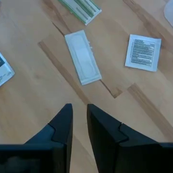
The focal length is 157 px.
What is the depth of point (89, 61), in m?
0.261
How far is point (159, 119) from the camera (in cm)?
24.7
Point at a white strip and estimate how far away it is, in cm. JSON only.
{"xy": [82, 56], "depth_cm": 26.2}
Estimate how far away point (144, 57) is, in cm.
25.6
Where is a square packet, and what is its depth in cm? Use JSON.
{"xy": [143, 52], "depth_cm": 25.7}
